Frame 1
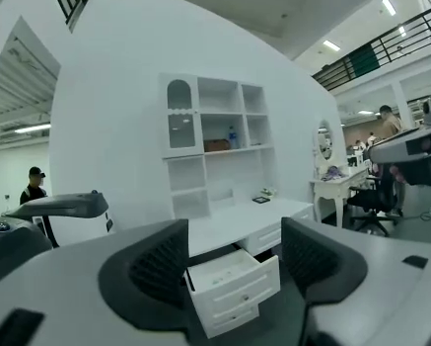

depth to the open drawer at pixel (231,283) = 2 feet
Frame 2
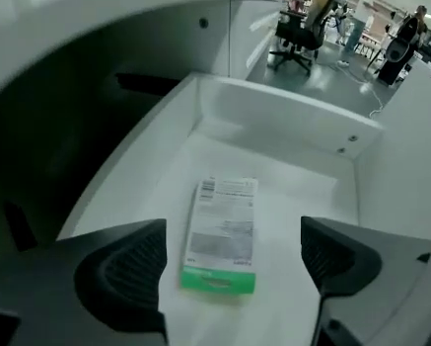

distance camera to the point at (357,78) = 5 feet
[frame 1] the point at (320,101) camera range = 6 feet
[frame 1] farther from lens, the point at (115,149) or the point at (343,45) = the point at (343,45)
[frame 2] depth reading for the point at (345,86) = 4 feet
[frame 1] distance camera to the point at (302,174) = 6 feet
